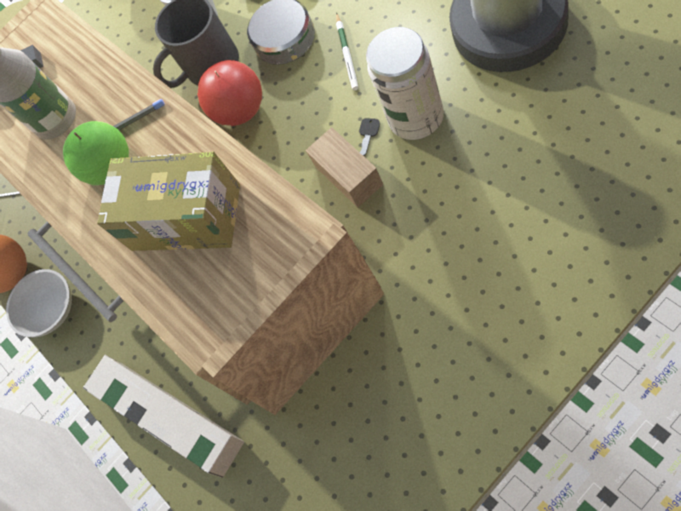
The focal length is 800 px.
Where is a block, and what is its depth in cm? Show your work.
Location: (345, 167)
Edge pixels: (318, 140), (372, 194)
Span in pixels = √((372 - 318)² + (194 - 140)²) = 76 px
Actual span ≈ 9.0 cm
Distance = focal length × actual span / span in pixels = 800 × 9.0 / 76 = 94.7 cm
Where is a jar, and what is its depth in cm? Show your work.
Location: (405, 83)
Edge pixels: (376, 93), (433, 74)
Span in pixels = √((433 - 376)² + (93 - 74)²) = 60 px
Actual span ≈ 6.5 cm
Distance = focal length × actual span / span in pixels = 800 × 6.5 / 60 = 86.7 cm
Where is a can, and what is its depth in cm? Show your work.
Location: (281, 31)
Edge pixels: (252, 45), (309, 17)
Span in pixels = √((309 - 252)² + (45 - 17)²) = 64 px
Actual span ≈ 8.2 cm
Distance = focal length × actual span / span in pixels = 800 × 8.2 / 64 = 102.5 cm
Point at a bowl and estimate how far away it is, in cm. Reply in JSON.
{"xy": [38, 303], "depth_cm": 99.3}
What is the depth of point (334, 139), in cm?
92.8
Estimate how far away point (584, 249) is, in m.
0.842
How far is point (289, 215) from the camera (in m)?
0.756
